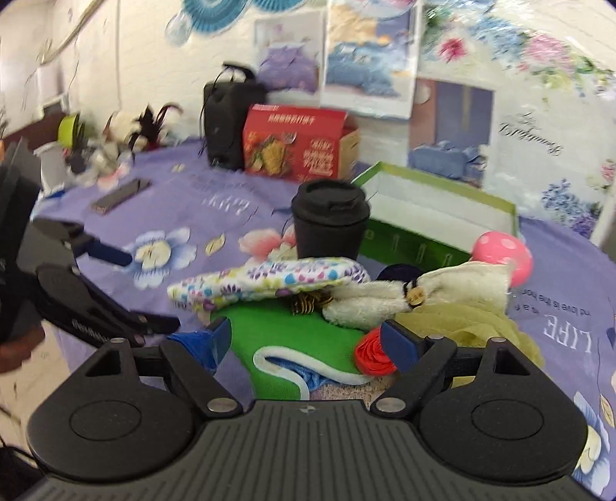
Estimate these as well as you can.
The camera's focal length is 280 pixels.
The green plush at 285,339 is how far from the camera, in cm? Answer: About 20.6 centimetres.
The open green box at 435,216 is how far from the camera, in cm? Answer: About 49.6 centimetres.
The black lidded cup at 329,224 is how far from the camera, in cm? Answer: About 27.7 centimetres.
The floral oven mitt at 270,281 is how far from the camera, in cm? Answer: About 20.6 centimetres.
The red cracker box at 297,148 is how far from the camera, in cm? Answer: About 56.2 centimetres.
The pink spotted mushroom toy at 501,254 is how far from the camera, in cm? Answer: About 21.8 centimetres.
